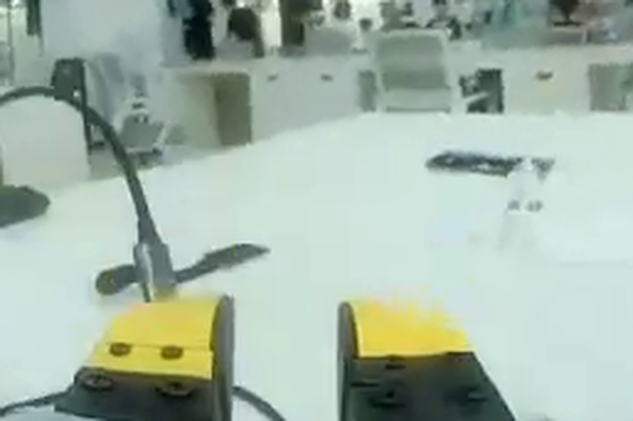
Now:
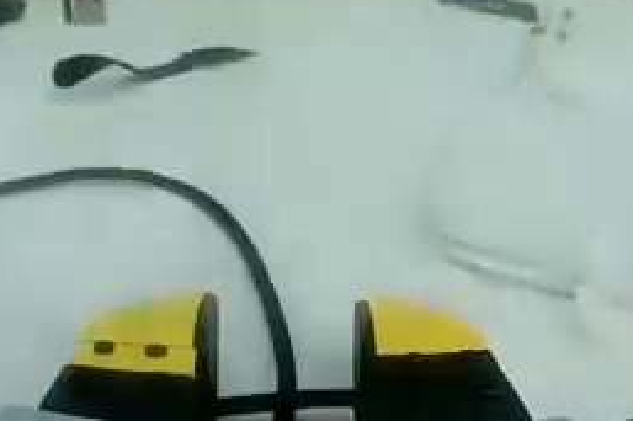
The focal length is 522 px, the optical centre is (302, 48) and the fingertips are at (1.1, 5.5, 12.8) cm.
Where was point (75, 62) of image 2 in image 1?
[116, 272]
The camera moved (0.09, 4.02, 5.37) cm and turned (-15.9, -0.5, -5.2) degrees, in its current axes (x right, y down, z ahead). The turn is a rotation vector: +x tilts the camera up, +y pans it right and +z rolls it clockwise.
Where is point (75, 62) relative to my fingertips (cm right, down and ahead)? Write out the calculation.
In image 1: (116, 272)
Lens distortion: too large to triangulate
Depth ≈ 29.0 cm
Right of the camera ≈ -13.6 cm
Down from the camera ≈ 0.9 cm
Offset = (right, down, depth) − fingertips = (-13.6, 0.9, 29.0) − (1.1, 5.5, 12.8) = (-14.7, -4.6, 16.2) cm
Would the fingertips close on that exact spot? no
